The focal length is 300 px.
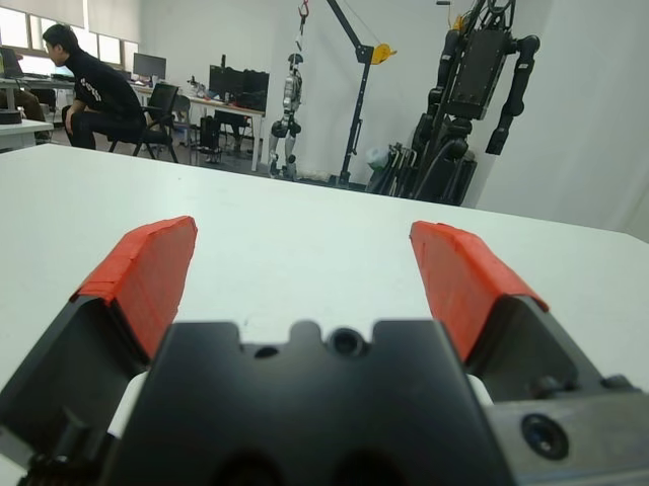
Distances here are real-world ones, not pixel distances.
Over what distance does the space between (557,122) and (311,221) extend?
87.68 inches

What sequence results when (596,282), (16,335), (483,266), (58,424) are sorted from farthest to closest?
(596,282), (16,335), (483,266), (58,424)

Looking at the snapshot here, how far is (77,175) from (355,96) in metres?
2.69

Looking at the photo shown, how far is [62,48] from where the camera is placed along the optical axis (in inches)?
71.59

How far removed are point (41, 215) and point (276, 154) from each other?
2.71 m

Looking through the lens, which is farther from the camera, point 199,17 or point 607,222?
point 199,17

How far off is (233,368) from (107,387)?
4.7 centimetres

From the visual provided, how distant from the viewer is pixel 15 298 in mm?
217

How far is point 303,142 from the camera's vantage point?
2.98m

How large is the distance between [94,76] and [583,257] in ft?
8.53

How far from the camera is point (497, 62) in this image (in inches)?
55.66

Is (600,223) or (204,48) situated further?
(204,48)

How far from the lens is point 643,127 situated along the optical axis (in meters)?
1.81

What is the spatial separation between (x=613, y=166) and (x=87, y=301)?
9.330ft

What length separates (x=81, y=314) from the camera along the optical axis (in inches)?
2.78

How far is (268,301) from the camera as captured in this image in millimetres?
263

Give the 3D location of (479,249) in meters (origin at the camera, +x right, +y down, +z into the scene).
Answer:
(0.055, -0.002, 0.096)

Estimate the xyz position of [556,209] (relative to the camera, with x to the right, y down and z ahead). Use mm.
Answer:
(1704, -308, 2054)

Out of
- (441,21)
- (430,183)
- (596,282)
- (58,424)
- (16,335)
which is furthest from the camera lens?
(441,21)

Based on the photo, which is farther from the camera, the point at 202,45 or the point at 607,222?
the point at 202,45

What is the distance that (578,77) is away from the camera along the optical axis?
174.1 cm

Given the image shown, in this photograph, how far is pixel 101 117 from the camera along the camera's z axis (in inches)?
81.51

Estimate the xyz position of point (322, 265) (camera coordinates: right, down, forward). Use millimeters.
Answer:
(20, 13, 336)
